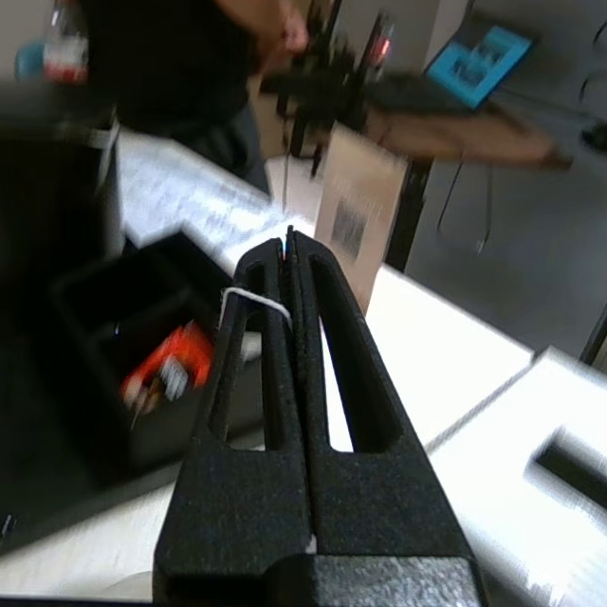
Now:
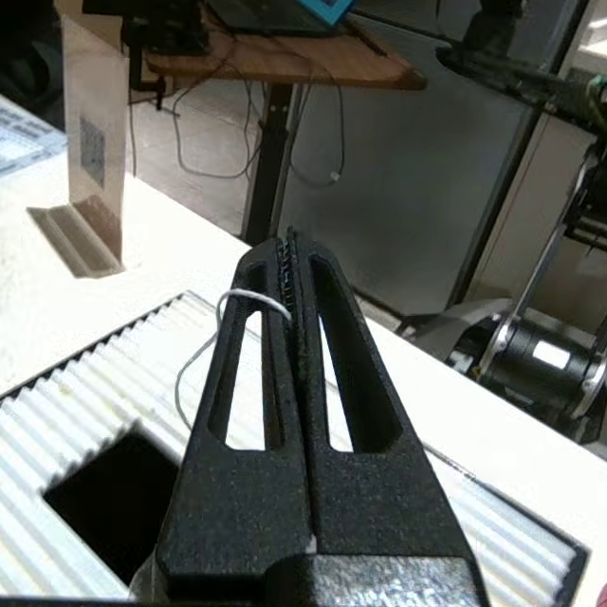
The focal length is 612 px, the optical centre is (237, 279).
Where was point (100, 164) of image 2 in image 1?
[355, 240]
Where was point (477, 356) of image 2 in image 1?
out of view
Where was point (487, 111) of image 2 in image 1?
out of view
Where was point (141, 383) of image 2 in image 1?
[545, 409]
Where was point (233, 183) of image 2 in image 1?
hidden
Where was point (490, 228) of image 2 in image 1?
out of view
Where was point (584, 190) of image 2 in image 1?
out of view
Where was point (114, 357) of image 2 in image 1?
[518, 391]
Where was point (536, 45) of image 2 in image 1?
out of view
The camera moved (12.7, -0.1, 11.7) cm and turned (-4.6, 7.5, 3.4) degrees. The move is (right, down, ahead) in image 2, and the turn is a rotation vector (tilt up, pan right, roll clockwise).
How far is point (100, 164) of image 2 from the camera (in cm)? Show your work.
Same point in image 1: (355, 240)
Lens distortion: small
With the camera's turn undone = (355, 240) rotated by (4.6, -7.5, -3.4) degrees = (270, 187)
Shift in x = 270 − 100 = 170 px
Pixels from centre = 270 − 237 = 33 px
Depth = (focal length × move right − pixels from centre × move ahead) ÷ shift = (612 × 12.7 − 33 × 11.7) ÷ 170 = (7772.4 − 386.1) ÷ 170 = 7386.3 ÷ 170 = 43.4 cm
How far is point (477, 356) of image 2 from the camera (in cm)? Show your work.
Same point in image 1: out of view, so can't triangulate
Depth by eye ≈ 128.5 cm
